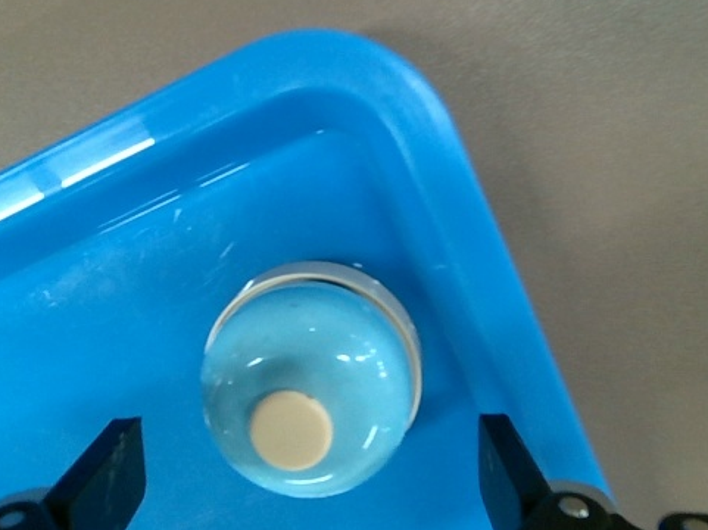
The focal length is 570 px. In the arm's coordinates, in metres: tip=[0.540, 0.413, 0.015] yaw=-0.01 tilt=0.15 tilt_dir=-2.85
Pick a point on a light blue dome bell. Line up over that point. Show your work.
Light blue dome bell: at (312, 377)
Where the gripper would land: (310, 426)
Offset right in the image ≈ 0.005 m
Offset up in the image ≈ 0.024 m
Image right, in the arm's axes = (cos(yaw), sin(yaw)) = (cos(-0.01), sin(-0.01)) = (1.000, -0.010)
Image up, in the arm's axes = (-sin(yaw), cos(yaw)) = (0.010, 1.000)
Move = offset right × image right + offset up × image up = 0.005 × (1.000, -0.010) + 0.024 × (0.010, 1.000) = (0.005, 0.024) m
New position = tip + move = (0.540, 0.413) + (0.005, 0.024) = (0.545, 0.437) m
Distance to move = √(0.005² + 0.024²) = 0.025 m
Already lined up (within 0.02 m)? 0.025 ≥ 0.02, so no
